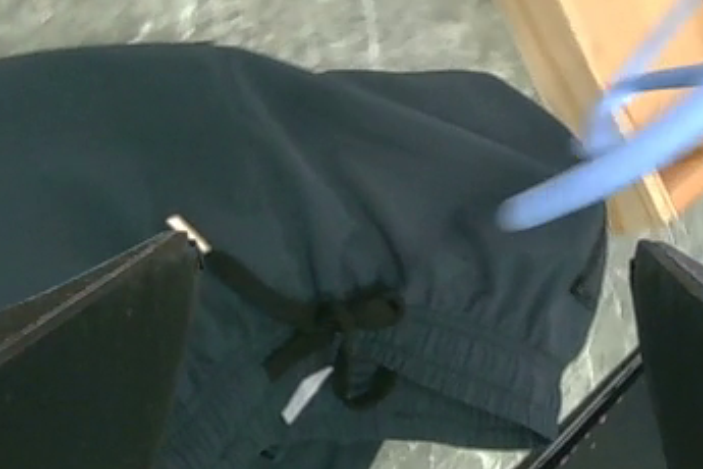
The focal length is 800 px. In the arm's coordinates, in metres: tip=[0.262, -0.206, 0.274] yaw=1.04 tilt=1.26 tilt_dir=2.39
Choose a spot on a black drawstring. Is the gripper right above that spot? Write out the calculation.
Black drawstring: pixel (318, 323)
Where the gripper would land: (99, 343)
Offset right in the image ≈ 0.080 m
Offset up in the image ≈ 0.011 m
Image right, in the arm's axes = (cos(yaw), sin(yaw)) = (cos(1.04), sin(1.04)) = (0.506, 0.862)
Image up, in the arm's axes = (-sin(yaw), cos(yaw)) = (-0.862, 0.506)
Move = offset right × image right + offset up × image up = 0.080 × (0.506, 0.862) + 0.011 × (-0.862, 0.506) = (0.031, 0.075) m
New position = tip + move = (0.262, -0.206) + (0.031, 0.075) = (0.293, -0.131) m
Length of the move = √(0.031² + 0.075²) = 0.081 m
Lined up (within 0.02 m)? 0.081 ≥ 0.02, so no
